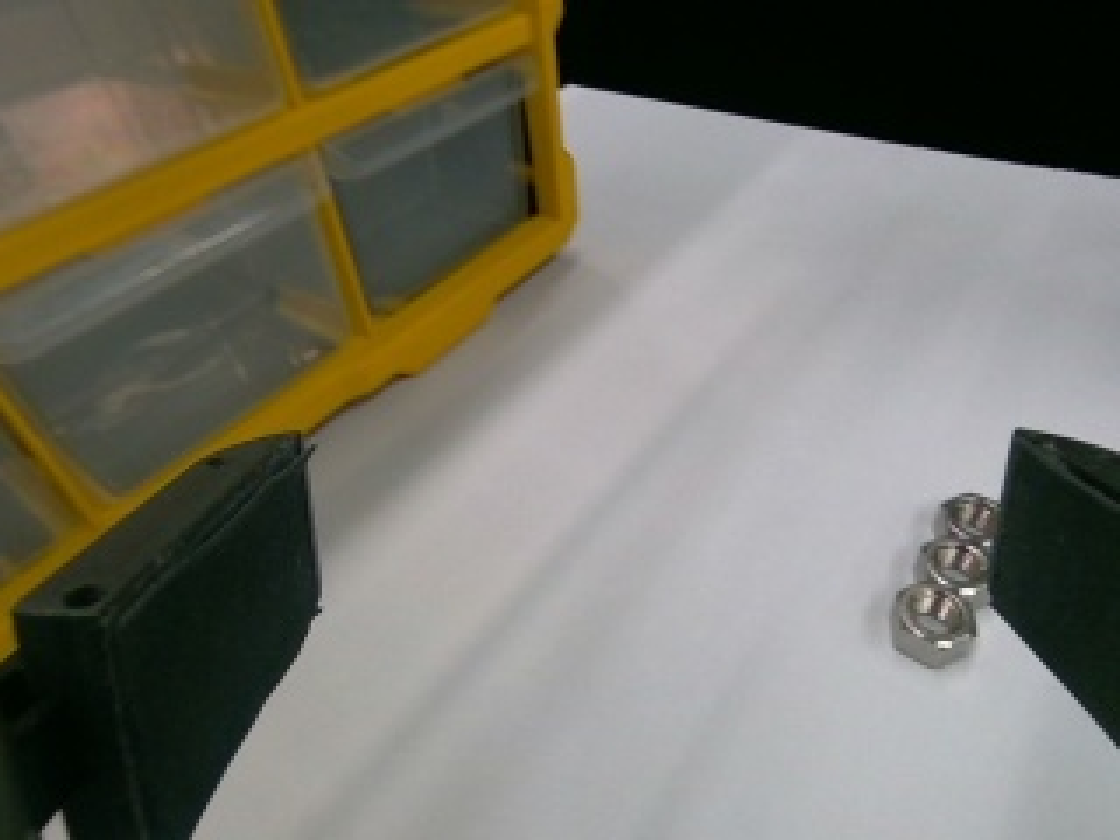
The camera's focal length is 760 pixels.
Which side border of the image, right or left, has less space between it and the drawer near (145, 341)?
left
Suppose a sheet of paper hides the photo's left half. Would most of the small silver hexagonal steel nut near (967, 519) be hidden?
no
